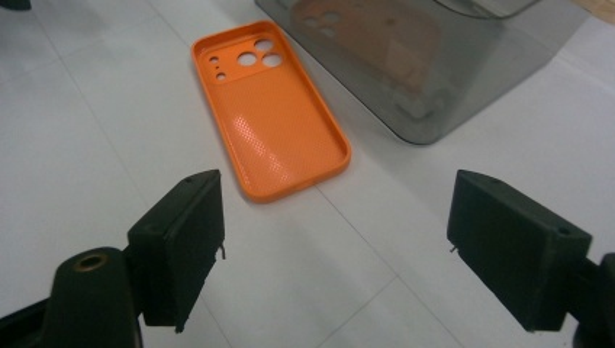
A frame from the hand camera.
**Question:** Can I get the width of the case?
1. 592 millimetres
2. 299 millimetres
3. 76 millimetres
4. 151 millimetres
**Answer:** 3. 76 millimetres

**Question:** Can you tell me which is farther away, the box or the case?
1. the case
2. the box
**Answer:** 1. the case

